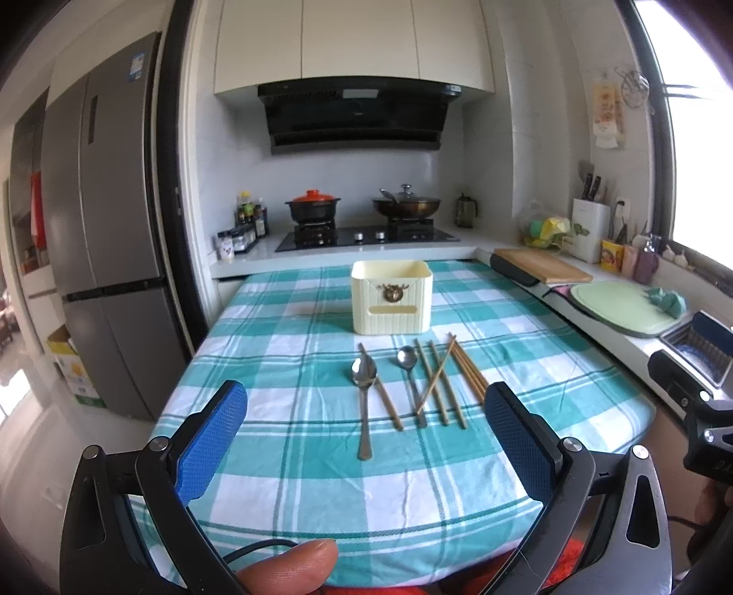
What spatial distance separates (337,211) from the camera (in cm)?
148.0

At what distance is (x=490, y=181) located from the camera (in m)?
1.208

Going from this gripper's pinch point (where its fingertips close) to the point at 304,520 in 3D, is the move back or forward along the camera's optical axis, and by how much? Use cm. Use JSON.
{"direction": "forward", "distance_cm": 10.0}

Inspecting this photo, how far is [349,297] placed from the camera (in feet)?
2.529

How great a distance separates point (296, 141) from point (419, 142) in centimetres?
62.9

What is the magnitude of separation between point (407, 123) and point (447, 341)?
1.167 meters

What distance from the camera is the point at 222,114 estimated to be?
0.956 m

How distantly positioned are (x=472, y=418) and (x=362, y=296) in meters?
0.305

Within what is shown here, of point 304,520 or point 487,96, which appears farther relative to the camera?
point 487,96

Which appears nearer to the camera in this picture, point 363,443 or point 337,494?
point 337,494

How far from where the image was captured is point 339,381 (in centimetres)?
45.5

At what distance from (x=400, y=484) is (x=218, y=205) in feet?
3.862

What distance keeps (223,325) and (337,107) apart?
1097mm

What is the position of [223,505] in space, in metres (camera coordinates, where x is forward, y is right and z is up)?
(0.233, -0.162, -0.232)

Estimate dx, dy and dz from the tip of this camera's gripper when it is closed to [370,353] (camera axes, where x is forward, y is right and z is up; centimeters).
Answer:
(39.7, 1.3, -6.0)

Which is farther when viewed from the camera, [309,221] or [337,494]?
[309,221]

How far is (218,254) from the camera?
1.004 meters

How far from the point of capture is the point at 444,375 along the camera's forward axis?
0.449 meters

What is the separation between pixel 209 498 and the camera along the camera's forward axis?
238 mm

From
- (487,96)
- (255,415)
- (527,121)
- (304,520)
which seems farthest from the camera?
(487,96)

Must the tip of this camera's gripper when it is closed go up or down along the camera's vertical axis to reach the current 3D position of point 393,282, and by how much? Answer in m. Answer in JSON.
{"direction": "up", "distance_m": 0.074}

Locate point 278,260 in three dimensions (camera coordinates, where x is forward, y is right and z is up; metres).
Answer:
(0.972, -0.305, 0.153)

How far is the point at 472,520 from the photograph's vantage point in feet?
0.711

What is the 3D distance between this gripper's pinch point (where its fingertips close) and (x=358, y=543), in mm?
218

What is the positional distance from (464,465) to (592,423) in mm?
230

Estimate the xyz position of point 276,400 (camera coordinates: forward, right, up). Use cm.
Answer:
(41.2, -13.7, -15.3)

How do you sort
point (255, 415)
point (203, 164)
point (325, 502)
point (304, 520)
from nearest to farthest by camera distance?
point (304, 520) < point (325, 502) < point (255, 415) < point (203, 164)
